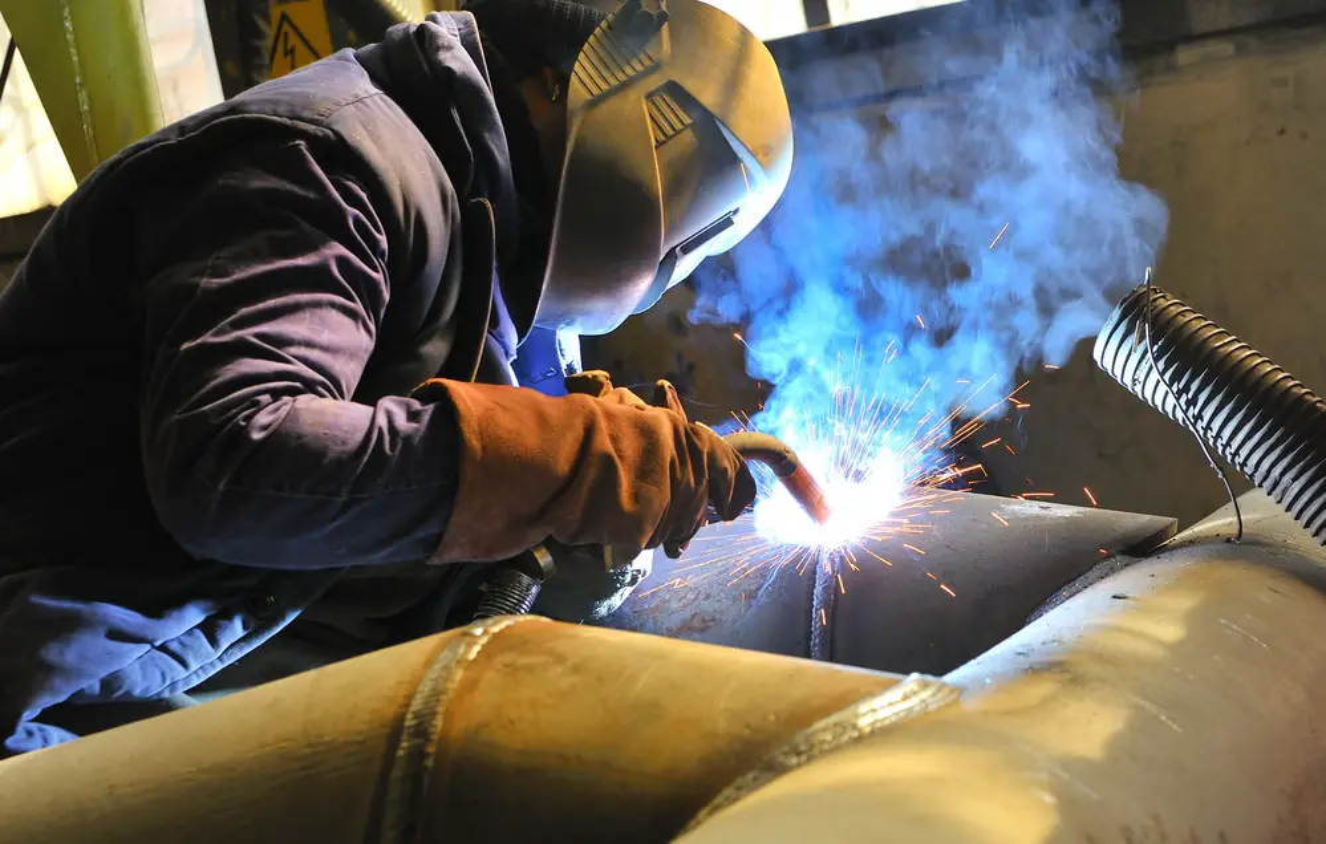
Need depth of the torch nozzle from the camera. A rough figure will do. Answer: 136 cm.
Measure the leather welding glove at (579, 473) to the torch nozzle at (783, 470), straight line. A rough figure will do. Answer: 39 cm.
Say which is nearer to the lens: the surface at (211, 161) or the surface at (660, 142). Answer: The surface at (211, 161).
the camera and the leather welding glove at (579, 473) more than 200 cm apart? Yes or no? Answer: No.
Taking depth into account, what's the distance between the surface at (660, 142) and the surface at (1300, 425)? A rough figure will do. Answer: 66 cm.
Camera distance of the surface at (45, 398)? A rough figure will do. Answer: 103 cm.
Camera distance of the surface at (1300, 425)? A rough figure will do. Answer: 109 cm.
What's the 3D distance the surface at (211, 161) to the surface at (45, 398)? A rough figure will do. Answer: 24 cm.
